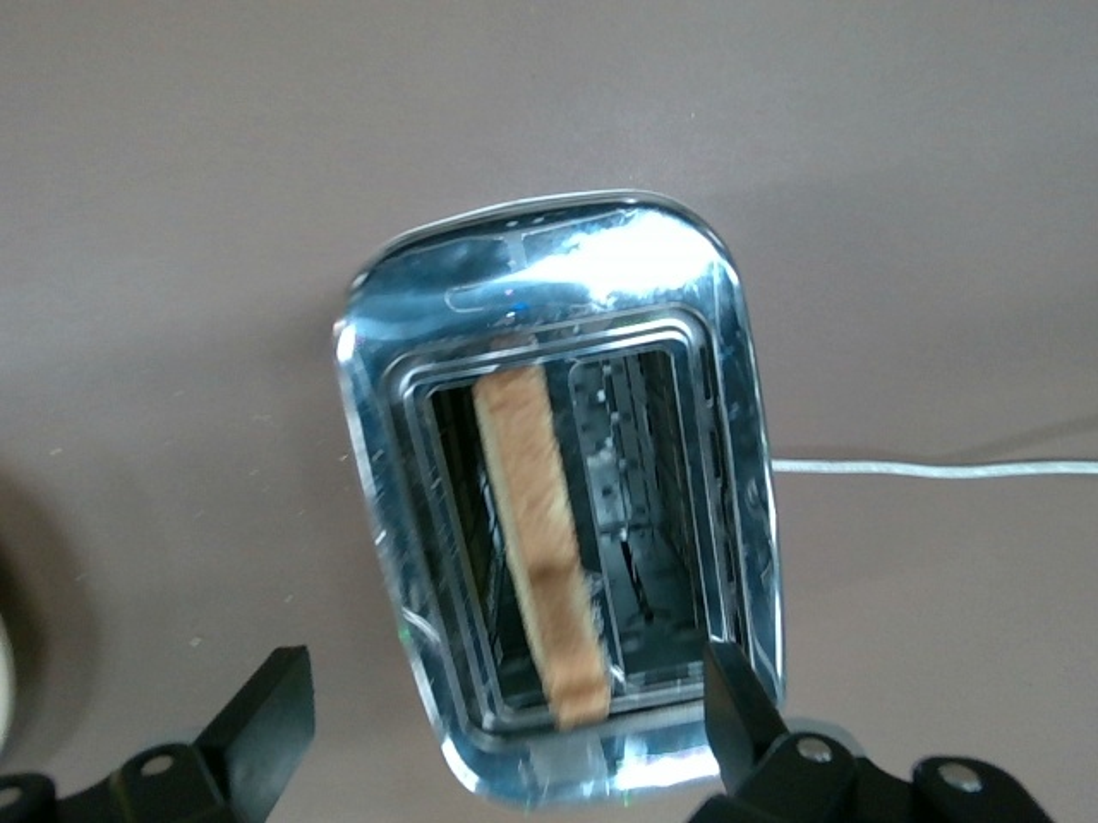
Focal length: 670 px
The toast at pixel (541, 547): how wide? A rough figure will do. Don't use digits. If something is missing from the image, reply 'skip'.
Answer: Twenty-six millimetres.
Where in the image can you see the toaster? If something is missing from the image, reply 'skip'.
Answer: (736, 395)
